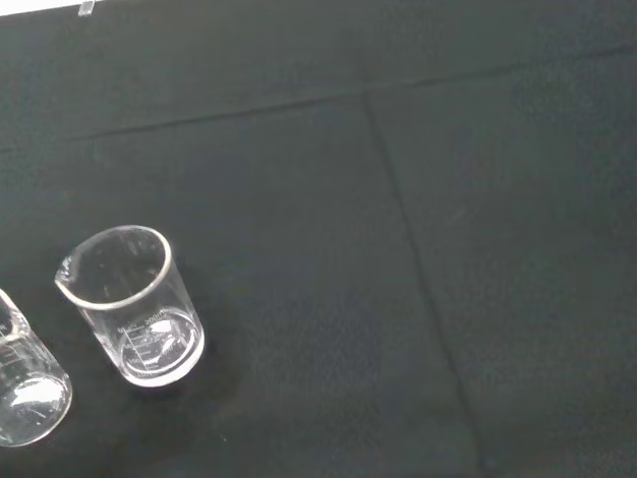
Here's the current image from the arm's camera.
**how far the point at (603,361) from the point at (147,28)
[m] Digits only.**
0.661

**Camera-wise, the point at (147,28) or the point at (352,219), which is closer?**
point at (352,219)

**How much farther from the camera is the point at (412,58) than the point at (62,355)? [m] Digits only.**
0.222

